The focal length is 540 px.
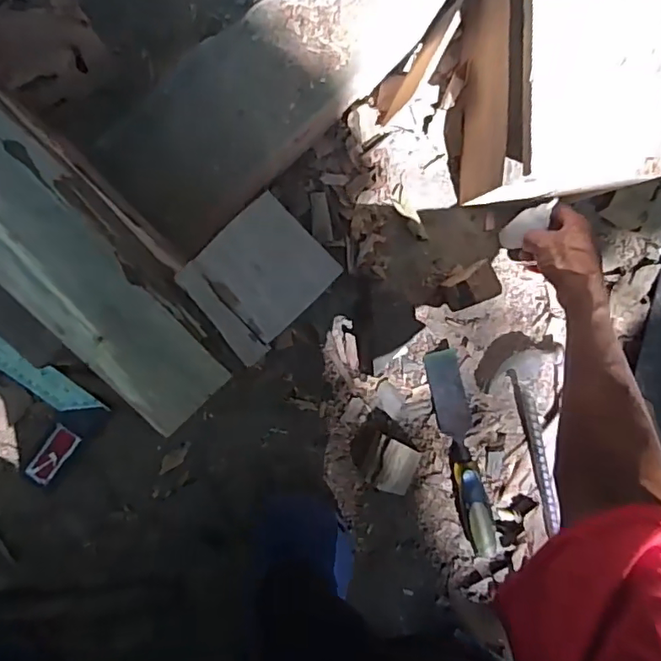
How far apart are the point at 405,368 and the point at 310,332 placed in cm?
11.8

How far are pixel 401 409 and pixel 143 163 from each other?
15.00 inches

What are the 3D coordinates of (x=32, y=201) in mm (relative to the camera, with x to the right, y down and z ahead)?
(-152, -66, 275)

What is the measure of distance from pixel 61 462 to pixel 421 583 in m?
0.428

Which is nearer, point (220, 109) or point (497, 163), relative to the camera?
point (220, 109)

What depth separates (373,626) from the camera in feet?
2.026

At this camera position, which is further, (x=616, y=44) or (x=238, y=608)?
(x=238, y=608)

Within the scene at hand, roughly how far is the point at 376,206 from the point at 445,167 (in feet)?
0.333

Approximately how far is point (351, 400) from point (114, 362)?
1.187 feet

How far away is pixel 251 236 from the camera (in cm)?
28.9

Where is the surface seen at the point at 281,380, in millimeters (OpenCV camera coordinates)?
(-55, 56, 602)

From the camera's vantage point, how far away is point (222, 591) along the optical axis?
0.578 metres

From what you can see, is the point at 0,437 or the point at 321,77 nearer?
the point at 321,77

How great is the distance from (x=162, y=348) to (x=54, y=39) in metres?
0.227

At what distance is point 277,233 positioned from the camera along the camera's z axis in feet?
0.956

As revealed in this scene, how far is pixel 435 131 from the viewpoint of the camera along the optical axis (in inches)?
23.86

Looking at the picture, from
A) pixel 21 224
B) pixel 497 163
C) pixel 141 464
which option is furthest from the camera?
pixel 141 464

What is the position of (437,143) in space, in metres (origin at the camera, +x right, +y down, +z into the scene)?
(0.122, -0.214, 0.616)

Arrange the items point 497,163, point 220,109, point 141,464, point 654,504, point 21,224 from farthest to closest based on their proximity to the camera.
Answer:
point 141,464 → point 497,163 → point 220,109 → point 654,504 → point 21,224

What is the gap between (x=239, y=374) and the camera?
596 mm

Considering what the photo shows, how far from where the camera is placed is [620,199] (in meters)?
0.645

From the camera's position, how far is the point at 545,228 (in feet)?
1.934

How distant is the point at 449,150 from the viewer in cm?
63.4
